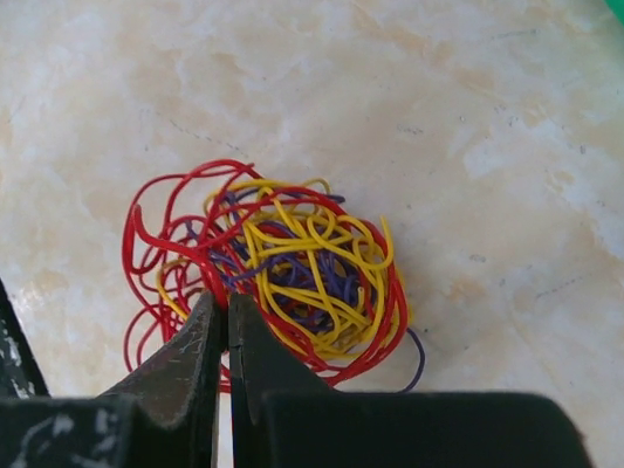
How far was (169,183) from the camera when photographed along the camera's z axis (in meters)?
0.254

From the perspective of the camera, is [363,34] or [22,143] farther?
[22,143]

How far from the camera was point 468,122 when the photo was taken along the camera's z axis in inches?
8.87

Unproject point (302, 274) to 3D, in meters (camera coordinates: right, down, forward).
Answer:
(-0.004, 0.015, 0.191)

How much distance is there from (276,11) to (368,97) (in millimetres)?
66

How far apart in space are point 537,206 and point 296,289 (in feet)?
0.344

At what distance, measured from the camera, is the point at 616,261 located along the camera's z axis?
209 millimetres

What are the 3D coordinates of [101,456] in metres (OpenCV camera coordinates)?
(-0.013, 0.014, 0.029)

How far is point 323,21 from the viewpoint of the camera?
9.61 inches

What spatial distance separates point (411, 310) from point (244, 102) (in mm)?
126

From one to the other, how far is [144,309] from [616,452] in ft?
0.677

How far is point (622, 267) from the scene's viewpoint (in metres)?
0.208

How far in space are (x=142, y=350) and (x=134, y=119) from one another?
0.122 metres

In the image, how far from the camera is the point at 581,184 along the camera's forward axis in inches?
8.42

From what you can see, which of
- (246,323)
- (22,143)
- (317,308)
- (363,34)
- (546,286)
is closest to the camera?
(246,323)

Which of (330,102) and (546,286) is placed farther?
(330,102)

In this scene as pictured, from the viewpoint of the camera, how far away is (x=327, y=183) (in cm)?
23.6

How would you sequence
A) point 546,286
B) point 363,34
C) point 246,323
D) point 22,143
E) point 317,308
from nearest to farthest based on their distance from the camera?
point 246,323 < point 317,308 < point 546,286 < point 363,34 < point 22,143

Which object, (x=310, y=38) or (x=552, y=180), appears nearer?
(x=552, y=180)

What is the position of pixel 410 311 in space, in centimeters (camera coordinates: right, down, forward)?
(4.1, 3.3, 22.1)

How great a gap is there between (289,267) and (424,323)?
0.067 m

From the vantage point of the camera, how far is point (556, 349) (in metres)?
0.210

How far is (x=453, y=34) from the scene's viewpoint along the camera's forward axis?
0.755 feet
